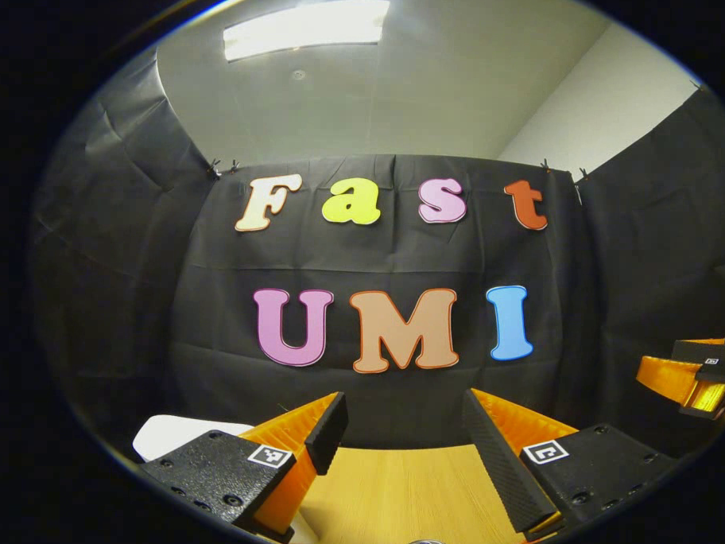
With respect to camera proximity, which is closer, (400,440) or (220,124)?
(400,440)

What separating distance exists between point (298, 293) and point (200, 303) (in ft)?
1.42

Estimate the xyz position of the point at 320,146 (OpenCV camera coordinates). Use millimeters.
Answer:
(-446, -1347, 2122)

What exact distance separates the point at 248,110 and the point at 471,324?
95.86 inches

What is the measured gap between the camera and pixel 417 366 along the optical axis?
72.1 centimetres

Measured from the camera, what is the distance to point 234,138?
1.94 metres

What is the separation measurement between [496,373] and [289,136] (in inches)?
98.40

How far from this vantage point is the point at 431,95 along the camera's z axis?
1.43 m

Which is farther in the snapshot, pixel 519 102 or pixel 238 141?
pixel 238 141

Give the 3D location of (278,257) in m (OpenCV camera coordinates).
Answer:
(-0.314, -0.061, 0.900)

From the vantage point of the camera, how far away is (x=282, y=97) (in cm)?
152.5

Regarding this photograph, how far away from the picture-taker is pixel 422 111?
1.61m

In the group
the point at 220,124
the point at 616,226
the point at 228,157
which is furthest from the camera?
the point at 228,157

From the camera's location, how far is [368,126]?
1849 mm

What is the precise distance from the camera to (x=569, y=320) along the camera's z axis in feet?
1.98

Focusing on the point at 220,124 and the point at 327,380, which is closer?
the point at 327,380

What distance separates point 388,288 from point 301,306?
0.30m

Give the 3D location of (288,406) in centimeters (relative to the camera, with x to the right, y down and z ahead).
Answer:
(-26.5, 50.2, 71.0)

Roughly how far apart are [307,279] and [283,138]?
1.94 metres

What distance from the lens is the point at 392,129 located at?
1859 millimetres

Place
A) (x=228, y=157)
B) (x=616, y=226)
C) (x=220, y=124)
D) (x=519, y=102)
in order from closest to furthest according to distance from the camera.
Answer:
(x=616, y=226), (x=519, y=102), (x=220, y=124), (x=228, y=157)

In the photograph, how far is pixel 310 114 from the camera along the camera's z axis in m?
1.74

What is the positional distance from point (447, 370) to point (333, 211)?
0.75 m
